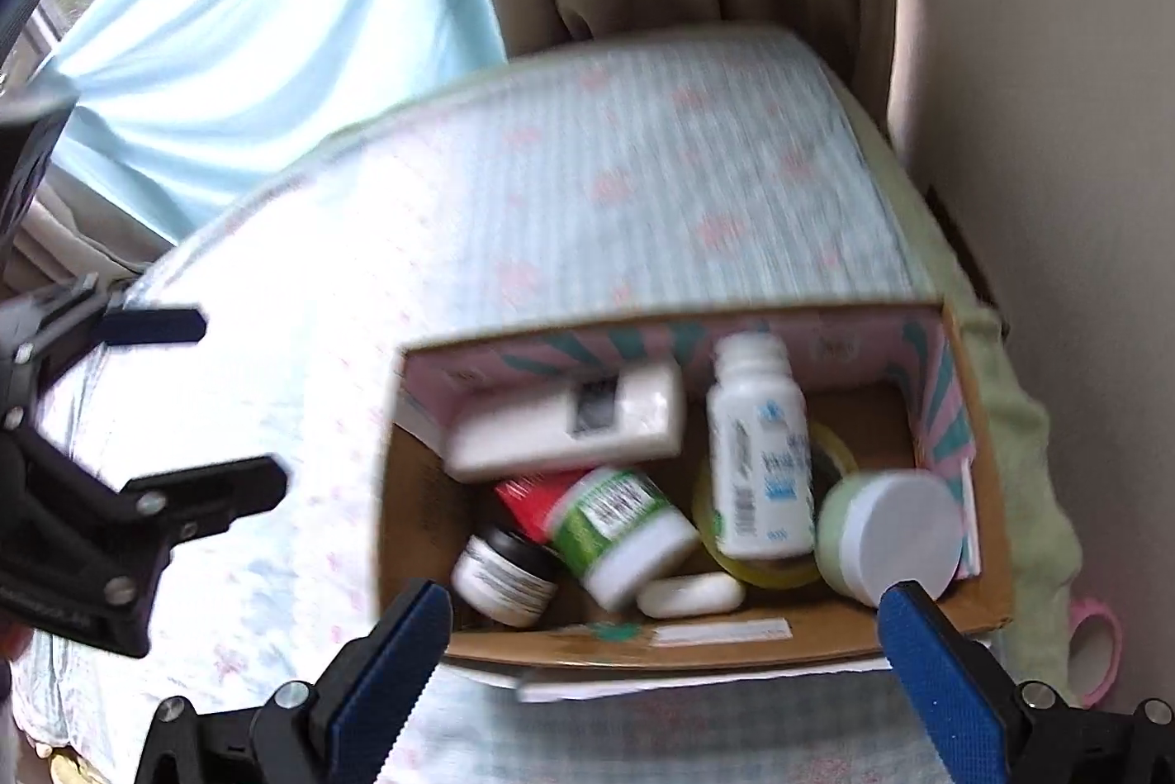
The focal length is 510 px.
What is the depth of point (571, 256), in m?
0.390
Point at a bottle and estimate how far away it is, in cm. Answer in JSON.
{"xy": [754, 404], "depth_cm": 23.6}
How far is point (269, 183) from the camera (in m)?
0.530
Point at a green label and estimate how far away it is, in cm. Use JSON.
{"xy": [612, 509], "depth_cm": 25.4}
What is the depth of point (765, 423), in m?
0.233
